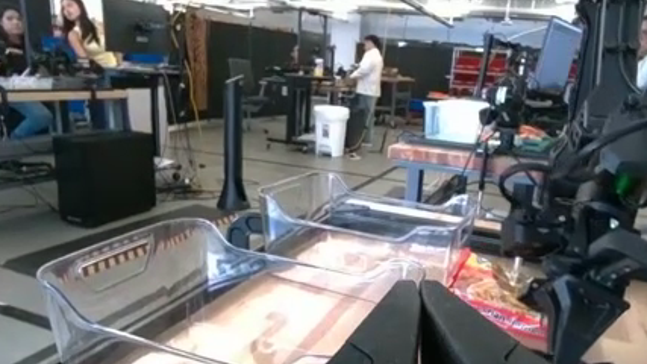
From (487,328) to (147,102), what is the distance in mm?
4209

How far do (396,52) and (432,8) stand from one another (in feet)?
2.01

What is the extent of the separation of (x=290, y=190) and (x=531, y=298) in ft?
1.04

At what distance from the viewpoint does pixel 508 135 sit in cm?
181.8

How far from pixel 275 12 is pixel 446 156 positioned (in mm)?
4551

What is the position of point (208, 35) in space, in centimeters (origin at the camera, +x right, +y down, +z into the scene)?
(-120.2, -154.3, 550.6)

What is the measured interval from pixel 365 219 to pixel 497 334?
77.3cm

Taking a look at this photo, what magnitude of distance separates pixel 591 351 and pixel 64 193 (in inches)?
140.18

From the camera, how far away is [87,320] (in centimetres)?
37.3

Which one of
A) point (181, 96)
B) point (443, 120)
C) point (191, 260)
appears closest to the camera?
point (191, 260)

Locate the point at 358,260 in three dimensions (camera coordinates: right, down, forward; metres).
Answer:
(0.050, 0.109, 0.679)

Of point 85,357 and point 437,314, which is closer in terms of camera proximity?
point 437,314

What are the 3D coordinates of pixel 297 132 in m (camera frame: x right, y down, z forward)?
(-0.284, -0.569, 5.911)

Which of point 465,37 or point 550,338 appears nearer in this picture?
point 550,338

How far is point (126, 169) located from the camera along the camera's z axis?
3.52 meters

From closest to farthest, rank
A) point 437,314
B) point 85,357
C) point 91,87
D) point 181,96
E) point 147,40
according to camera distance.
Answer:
point 437,314
point 85,357
point 91,87
point 147,40
point 181,96

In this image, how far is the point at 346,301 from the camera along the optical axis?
0.56 m

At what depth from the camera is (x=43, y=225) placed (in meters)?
3.35

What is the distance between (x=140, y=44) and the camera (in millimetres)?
4086

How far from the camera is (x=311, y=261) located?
67.2 cm

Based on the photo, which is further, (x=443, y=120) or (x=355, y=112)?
(x=355, y=112)

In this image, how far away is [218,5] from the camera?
18.924 ft

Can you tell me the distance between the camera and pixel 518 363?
64mm
